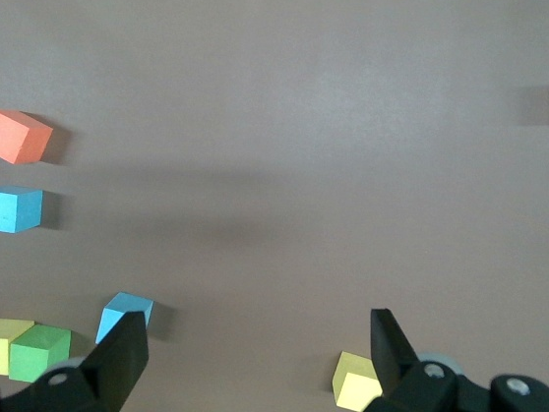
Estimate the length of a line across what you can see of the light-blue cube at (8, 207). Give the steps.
Real size: about 7.2 cm
Edge pixels: (7, 232), (9, 186)
Size in the image = sqrt((9 - 7)^2 + (232 - 186)^2) = 46 px
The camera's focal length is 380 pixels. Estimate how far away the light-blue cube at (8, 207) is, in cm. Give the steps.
Distance from the camera = focal length * real size / size in the image = 380 * 7.2 / 46 = 59.5 cm
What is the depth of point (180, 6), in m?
0.582
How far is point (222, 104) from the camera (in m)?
0.598
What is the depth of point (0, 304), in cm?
64.1
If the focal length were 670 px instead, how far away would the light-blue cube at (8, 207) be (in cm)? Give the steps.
Distance from the camera = focal length * real size / size in the image = 670 * 7.2 / 46 = 104.9 cm
